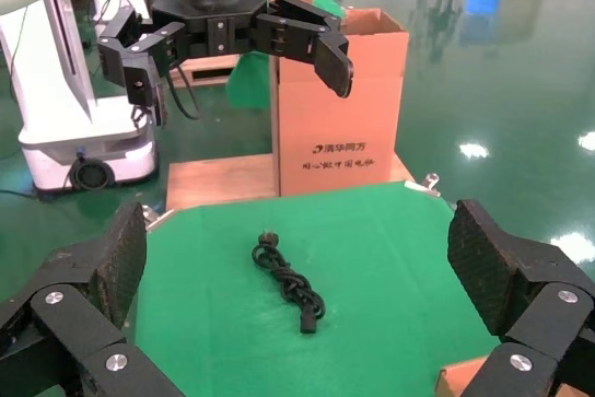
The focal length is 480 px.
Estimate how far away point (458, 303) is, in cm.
74.4
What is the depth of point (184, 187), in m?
2.337
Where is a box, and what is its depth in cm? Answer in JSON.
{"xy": [333, 131], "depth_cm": 162.8}
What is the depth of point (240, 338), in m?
0.708
